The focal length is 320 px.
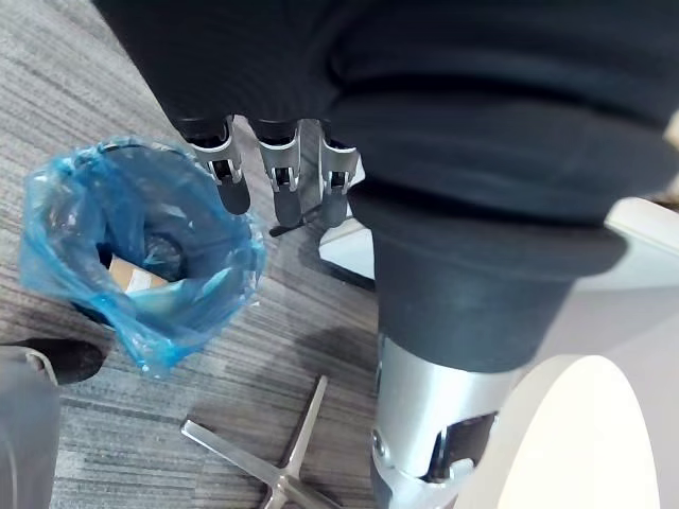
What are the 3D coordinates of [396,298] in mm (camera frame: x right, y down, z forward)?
(9, 6, 61)

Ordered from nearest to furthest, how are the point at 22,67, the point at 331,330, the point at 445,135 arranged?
the point at 445,135 → the point at 22,67 → the point at 331,330

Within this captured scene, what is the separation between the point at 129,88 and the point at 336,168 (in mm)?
657

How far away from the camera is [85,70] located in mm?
549

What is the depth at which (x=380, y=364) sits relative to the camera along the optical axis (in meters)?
0.075

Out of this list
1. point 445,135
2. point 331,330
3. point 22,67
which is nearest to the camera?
point 445,135

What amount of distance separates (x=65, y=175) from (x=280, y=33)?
0.390 m

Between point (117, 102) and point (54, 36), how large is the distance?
0.129 m

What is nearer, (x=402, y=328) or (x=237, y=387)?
(x=402, y=328)

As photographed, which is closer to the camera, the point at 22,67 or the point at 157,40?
the point at 157,40

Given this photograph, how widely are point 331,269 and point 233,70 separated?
788mm

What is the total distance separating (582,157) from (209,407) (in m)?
0.713

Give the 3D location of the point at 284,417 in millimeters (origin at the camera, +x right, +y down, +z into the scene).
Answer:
(-141, 342, 721)

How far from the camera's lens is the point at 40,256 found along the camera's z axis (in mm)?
293

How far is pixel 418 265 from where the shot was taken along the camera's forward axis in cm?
5.4

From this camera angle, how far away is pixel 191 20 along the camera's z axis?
0.184 feet

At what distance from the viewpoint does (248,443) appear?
0.660 metres

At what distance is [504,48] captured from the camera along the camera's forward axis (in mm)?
40

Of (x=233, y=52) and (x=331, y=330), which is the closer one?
(x=233, y=52)

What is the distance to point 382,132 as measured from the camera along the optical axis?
0.051 meters

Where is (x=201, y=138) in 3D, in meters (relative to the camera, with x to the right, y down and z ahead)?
(-0.055, -0.048, 0.122)

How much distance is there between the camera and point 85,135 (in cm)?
54.3

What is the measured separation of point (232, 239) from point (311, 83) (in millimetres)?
449
